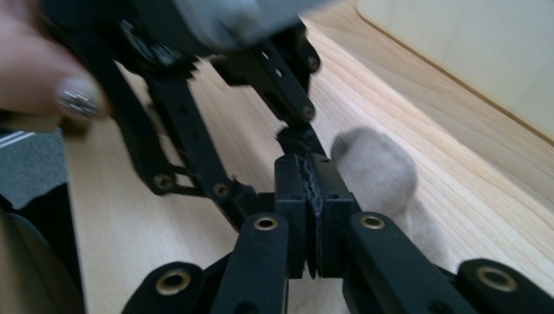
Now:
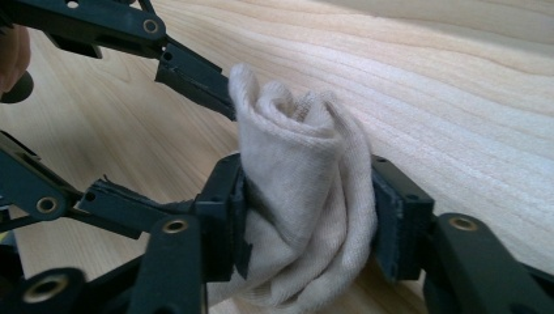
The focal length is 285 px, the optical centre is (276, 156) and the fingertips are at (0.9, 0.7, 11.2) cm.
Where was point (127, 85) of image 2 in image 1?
[221, 92]
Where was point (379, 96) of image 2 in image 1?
[454, 209]
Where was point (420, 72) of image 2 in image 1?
[488, 205]
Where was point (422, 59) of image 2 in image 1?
[492, 195]
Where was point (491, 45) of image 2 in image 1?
[545, 208]
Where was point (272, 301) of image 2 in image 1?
out of view
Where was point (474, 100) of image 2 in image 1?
[527, 246]
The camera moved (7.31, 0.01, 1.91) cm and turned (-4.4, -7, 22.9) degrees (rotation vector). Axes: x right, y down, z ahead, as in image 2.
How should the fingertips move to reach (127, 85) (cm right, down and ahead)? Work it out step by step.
Same point in image 1: (221, 92)
Lens distortion: small
Without the rotation = (221, 92) rotated by (4.4, 7, -22.9) degrees = (230, 90)
Parallax in x = 230 - 127 = 103 px
Pixels from centre = 230 - 276 = -46 px
Depth = (focal length * move right - pixels from centre * move ahead) / parallax = (285 * 7.31 - (-46) * 1.91) / 103 = (2083.35 - (-87.86)) / 103 = 2171.21 / 103 = 21.1 cm
Right of the camera = (x - centre x) * depth / focal length = (127 - 276) * 21.1 / 285 = -11.0 cm
Down from the camera = (y - centre y) * depth / focal length = (85 - 156) * 21.1 / 285 = -5.3 cm
From the fingertips = (right, down, depth) - fingertips = (-11.0, -5.3, 21.1) - (0.9, 0.7, 11.2) = (-11.9, -6.0, 9.9) cm
Between the fingers? no
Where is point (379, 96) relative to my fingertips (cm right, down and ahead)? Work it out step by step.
Same point in image 1: (454, 209)
Lens distortion: small
Without the rotation = (454, 209) rotated by (4.4, 7, -22.9) degrees = (509, 104)
Parallax in x = 509 - 379 = 130 px
Pixels from centre = 509 - 276 = 233 px
Depth = (focal length * move right - pixels from centre * move ahead) / parallax = (285 * 7.31 - 233 * 1.91) / 130 = (2083.35 - 445.03) / 130 = 1638.32 / 130 = 12.6 cm
Right of the camera = (x - centre x) * depth / focal length = (379 - 276) * 12.6 / 285 = 4.6 cm
Down from the camera = (y - centre y) * depth / focal length = (96 - 156) * 12.6 / 285 = -2.7 cm
From the fingertips = (right, down, depth) - fingertips = (4.6, -2.7, 12.6) - (0.9, 0.7, 11.2) = (3.7, -3.4, 1.4) cm
Between the fingers? no
